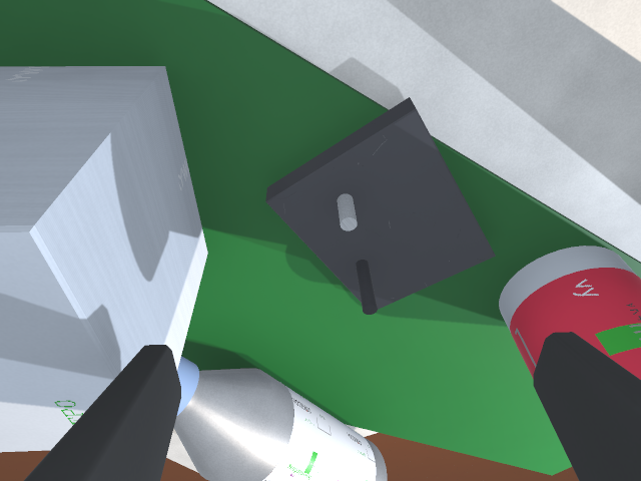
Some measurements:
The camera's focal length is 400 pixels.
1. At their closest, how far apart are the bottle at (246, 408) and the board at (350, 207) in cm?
~7 cm
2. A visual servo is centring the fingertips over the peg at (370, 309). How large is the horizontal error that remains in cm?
~4 cm
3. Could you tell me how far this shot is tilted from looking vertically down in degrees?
~40 deg
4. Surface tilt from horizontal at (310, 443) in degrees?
~71 deg
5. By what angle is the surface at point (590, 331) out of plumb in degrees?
~0 deg
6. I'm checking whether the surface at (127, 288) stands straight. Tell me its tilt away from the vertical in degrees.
~0 deg
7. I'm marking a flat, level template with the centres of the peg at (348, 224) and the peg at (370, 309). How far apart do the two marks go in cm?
~4 cm
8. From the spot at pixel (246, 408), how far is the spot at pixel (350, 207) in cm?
~12 cm
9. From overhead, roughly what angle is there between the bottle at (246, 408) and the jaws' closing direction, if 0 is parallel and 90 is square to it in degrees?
~55 deg
